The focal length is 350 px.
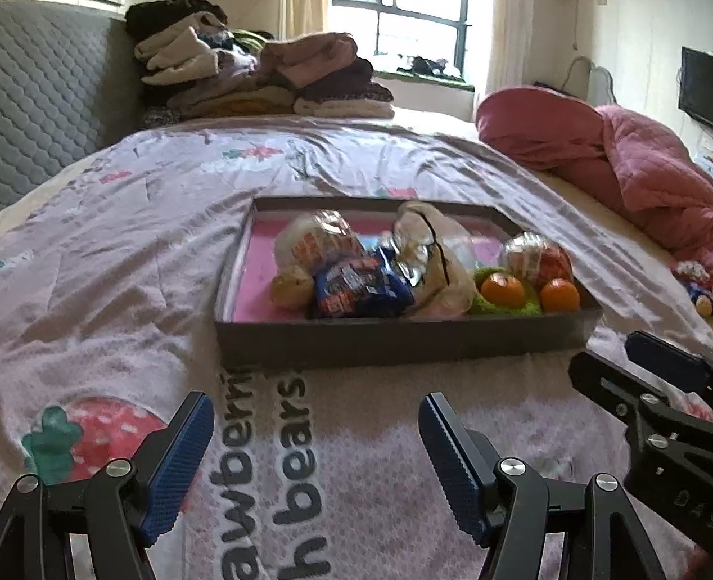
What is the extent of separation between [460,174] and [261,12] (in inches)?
99.25

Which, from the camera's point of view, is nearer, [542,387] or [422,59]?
[542,387]

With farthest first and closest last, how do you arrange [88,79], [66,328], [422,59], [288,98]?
[422,59], [288,98], [88,79], [66,328]

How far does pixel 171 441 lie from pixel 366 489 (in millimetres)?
105

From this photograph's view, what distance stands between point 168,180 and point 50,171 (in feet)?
1.58

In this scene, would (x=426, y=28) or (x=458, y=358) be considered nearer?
(x=458, y=358)

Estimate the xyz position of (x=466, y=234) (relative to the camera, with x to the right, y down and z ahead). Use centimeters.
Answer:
(8.6, -4.3, 25.9)

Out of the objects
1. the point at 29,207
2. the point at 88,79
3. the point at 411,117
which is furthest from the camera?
the point at 411,117

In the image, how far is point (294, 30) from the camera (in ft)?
6.66

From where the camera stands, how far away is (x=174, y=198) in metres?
0.42

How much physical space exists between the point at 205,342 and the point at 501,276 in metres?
0.23

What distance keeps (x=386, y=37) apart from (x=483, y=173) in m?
3.20

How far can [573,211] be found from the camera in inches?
20.01

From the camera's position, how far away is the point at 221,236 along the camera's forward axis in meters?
0.35

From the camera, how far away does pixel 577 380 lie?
0.13 metres

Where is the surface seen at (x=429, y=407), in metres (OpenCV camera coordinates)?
(0.025, 0.038, 0.108)

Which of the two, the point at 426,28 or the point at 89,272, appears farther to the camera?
the point at 426,28

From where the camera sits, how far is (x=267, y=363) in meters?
0.21

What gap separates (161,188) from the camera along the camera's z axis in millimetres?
449

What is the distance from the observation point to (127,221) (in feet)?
1.18

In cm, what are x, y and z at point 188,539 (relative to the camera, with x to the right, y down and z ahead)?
(-7.1, 11.0, 11.0)

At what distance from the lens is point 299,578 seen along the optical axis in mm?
108

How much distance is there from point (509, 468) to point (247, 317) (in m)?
0.21
